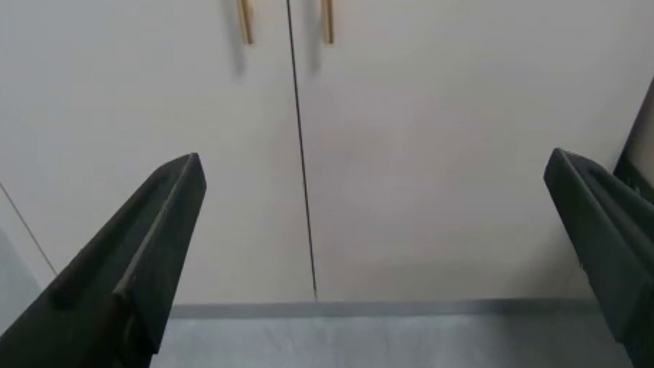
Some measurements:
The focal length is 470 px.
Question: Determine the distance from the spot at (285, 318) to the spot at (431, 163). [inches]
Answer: 17.2 in

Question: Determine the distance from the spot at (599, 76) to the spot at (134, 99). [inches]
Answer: 19.4 in

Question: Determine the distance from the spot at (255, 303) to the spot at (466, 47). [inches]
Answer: 19.6 in

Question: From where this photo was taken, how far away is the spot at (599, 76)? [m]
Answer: 0.477 m

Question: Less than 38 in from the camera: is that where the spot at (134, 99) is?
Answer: Yes

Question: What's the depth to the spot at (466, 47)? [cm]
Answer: 46.0 cm

